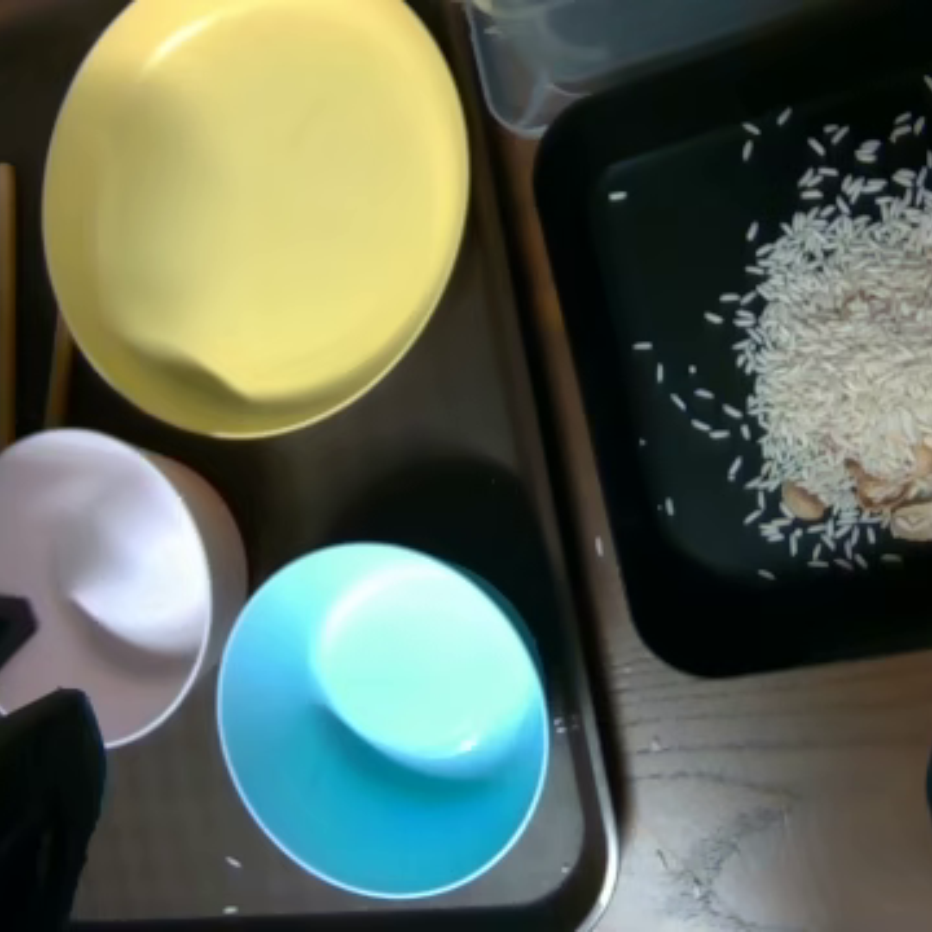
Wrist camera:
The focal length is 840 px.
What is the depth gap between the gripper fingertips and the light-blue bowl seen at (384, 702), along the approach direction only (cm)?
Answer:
approximately 18.7 cm
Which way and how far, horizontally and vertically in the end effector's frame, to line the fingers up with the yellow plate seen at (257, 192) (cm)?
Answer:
left by 10.2 cm; up by 3.0 cm
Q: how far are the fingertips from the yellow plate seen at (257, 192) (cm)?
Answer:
approximately 29.9 cm
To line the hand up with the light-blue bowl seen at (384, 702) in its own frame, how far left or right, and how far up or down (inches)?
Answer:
left by 1.9 in; down by 5.9 in
